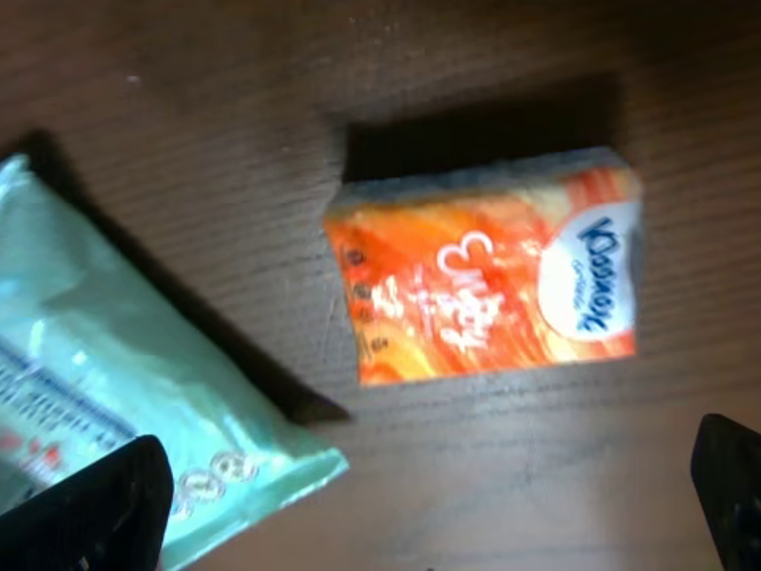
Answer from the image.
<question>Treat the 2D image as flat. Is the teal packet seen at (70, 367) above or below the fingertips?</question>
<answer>In the 2D image, the teal packet seen at (70, 367) is above the fingertips.</answer>
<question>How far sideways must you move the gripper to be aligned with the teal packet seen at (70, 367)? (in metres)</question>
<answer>0.094 metres left, roughly.</answer>
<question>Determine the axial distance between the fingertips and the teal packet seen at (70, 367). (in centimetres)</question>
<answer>Close to 4.3 centimetres.</answer>
